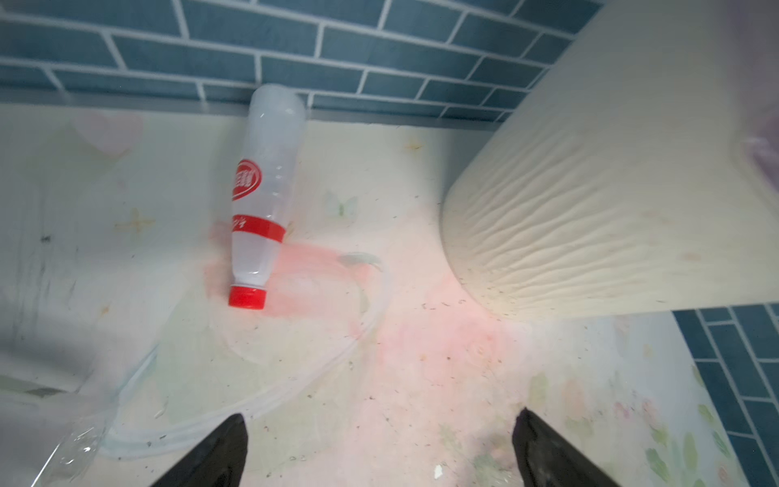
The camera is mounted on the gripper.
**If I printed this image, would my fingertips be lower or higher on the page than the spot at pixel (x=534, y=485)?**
higher

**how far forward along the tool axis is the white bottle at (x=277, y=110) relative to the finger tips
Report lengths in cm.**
about 24.0 centimetres

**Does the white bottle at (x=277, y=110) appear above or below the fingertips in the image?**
above

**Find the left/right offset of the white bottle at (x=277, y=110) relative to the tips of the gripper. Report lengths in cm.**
left by 10.2 centimetres

